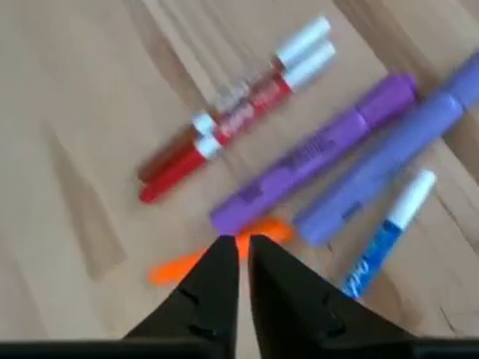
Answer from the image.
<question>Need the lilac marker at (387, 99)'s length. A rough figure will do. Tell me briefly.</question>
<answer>Approximately 12 centimeters.</answer>
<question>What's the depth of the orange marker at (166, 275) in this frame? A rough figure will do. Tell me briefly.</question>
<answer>Approximately 24 centimeters.</answer>
